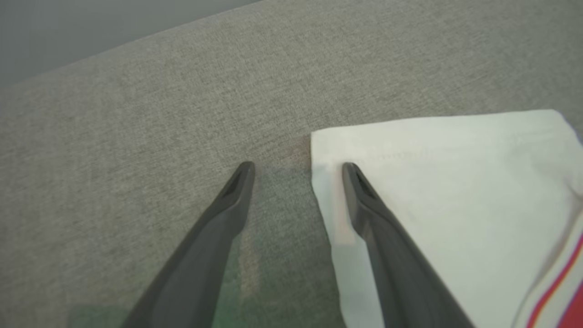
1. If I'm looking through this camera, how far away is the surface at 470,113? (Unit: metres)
0.111
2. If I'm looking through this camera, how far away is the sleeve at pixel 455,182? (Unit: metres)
0.099
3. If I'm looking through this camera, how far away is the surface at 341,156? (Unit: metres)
0.100
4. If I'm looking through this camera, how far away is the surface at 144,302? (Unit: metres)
0.051
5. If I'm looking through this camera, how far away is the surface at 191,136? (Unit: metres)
0.099
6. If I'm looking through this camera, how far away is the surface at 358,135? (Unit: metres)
0.104
